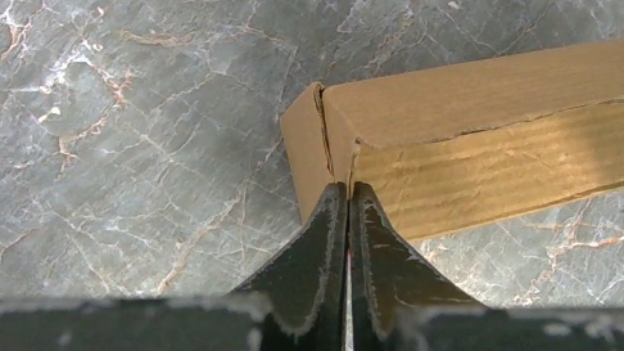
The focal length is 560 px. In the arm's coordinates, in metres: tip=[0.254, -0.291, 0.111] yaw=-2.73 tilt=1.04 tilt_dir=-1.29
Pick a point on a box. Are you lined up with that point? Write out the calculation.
Box: at (429, 129)
Where the gripper would land, going straight down: (304, 201)
Error right in the picture ≈ 0.014 m
Error up in the picture ≈ 0.016 m
Picture right, in the arm's axes = (cos(yaw), sin(yaw)) = (cos(-2.73), sin(-2.73)) = (-0.916, -0.400)
Picture up, in the arm's axes = (-sin(yaw), cos(yaw)) = (0.400, -0.916)
Move = error right × picture right + error up × picture up = 0.014 × (-0.916, -0.400) + 0.016 × (0.400, -0.916) = (-0.006, -0.020) m
Target = tip + move = (0.254, -0.291) + (-0.006, -0.020) = (0.248, -0.311) m
Distance to move = √((-0.006)² + (-0.020)²) = 0.021 m
Lined up (within 0.02 m)? 0.021 ≥ 0.02, so no
